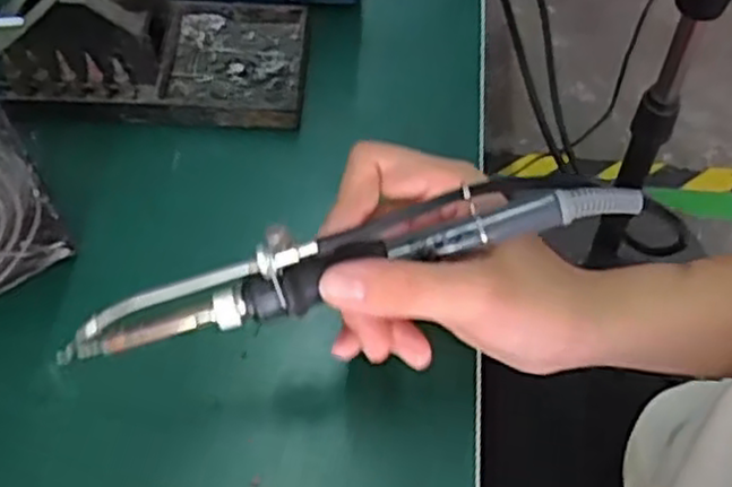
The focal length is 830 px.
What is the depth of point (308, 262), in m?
0.284
